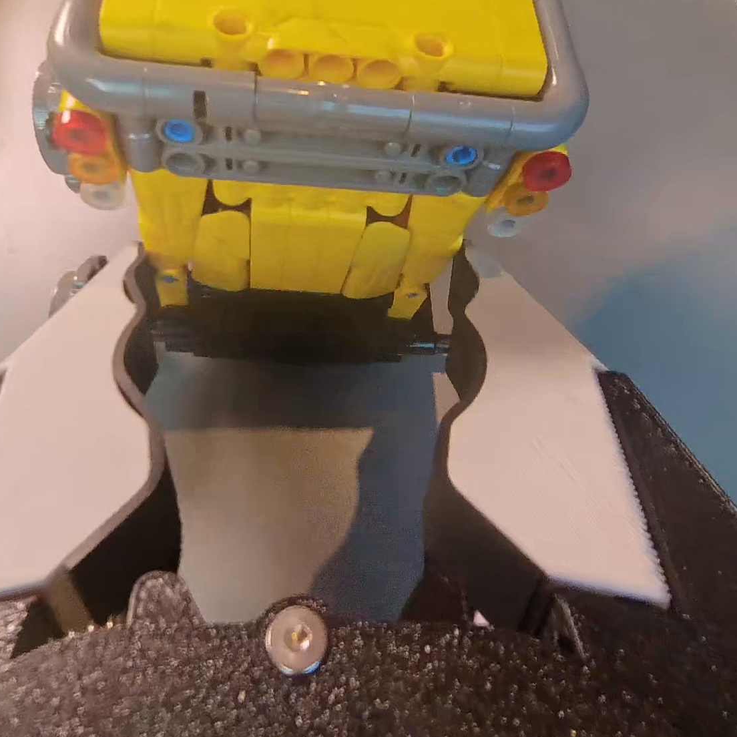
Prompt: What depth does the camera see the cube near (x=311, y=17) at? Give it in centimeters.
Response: 7.5 centimeters

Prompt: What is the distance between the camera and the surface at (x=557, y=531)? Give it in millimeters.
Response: 73 millimeters

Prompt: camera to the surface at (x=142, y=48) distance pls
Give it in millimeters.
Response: 70 millimeters

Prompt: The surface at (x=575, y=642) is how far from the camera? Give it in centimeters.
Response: 6.4 centimeters

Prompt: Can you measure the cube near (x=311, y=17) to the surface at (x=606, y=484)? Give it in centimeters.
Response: 8.0 centimeters

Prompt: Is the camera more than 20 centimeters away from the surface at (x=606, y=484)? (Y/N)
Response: N

